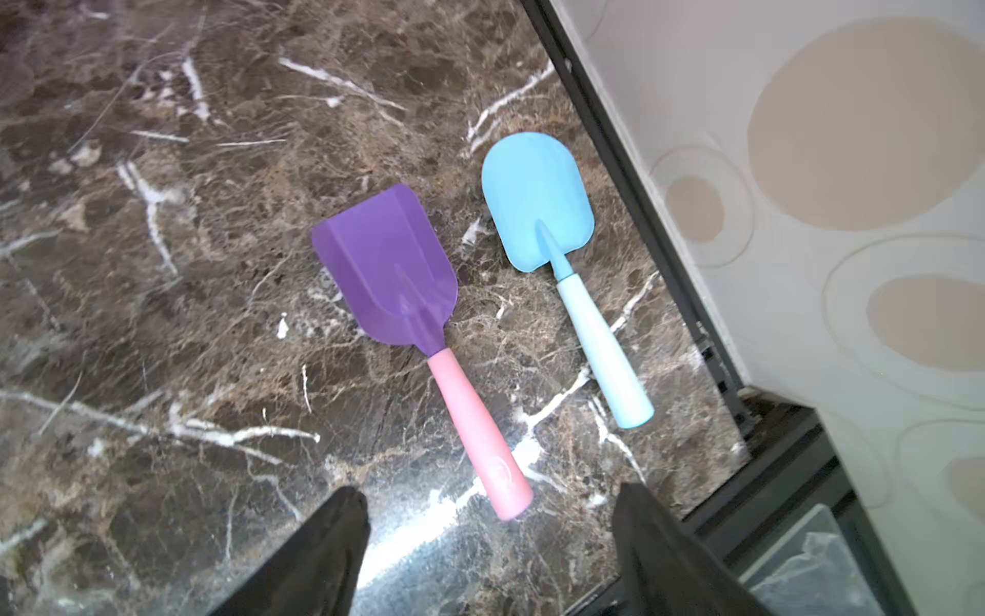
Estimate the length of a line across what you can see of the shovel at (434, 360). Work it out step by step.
Actual span ≈ 19.8 cm
Edge pixels: (357, 205), (513, 517)
Span in pixels = √((513 − 357)² + (517 − 205)²) = 349 px
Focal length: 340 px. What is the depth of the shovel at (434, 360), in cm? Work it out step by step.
Distance = focal length × actual span / span in pixels = 340 × 19.8 / 349 = 19.3 cm
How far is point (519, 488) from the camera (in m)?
0.21
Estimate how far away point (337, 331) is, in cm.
22.5
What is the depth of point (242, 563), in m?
0.20
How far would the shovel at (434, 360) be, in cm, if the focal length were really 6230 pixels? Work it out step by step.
Distance = focal length × actual span / span in pixels = 6230 × 19.8 / 349 = 353.4 cm
